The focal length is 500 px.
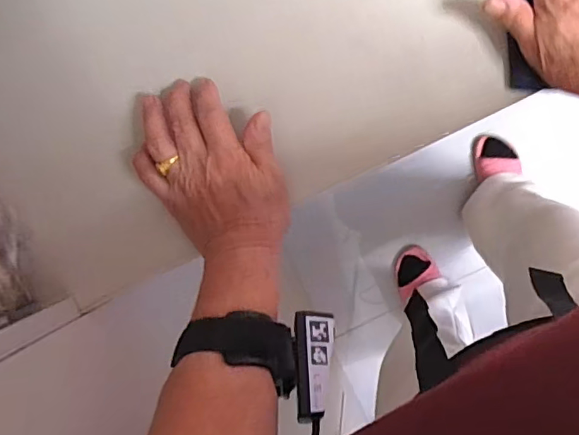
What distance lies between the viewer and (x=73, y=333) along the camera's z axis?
1.426 feet

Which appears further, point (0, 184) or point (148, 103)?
point (0, 184)

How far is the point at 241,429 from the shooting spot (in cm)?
29.3

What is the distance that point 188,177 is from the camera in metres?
0.382

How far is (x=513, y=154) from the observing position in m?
1.080

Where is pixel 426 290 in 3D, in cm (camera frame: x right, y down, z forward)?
(29.3, 15.0, 106.0)

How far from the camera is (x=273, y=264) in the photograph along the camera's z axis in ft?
1.238

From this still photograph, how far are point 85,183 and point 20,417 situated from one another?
0.204 metres

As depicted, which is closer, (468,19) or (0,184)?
(468,19)

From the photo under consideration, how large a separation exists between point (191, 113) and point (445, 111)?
20.0cm

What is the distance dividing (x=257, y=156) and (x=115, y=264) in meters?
0.201

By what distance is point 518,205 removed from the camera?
0.841 meters

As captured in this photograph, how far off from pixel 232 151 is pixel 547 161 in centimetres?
92.5

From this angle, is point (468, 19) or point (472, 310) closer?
point (468, 19)

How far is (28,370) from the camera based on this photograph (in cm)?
38.9

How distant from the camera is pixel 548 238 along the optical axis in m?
0.633

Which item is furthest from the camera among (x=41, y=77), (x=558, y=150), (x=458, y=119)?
(x=558, y=150)

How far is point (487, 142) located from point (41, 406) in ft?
3.232

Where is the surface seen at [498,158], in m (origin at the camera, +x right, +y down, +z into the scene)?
(0.474, -0.133, 1.085)

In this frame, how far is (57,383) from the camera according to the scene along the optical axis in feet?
1.340

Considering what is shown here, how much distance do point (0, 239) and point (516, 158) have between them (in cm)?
99.7

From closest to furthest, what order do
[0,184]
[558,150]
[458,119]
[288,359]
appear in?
[288,359], [458,119], [0,184], [558,150]

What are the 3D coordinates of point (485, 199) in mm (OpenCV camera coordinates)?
(387, -36, 957)
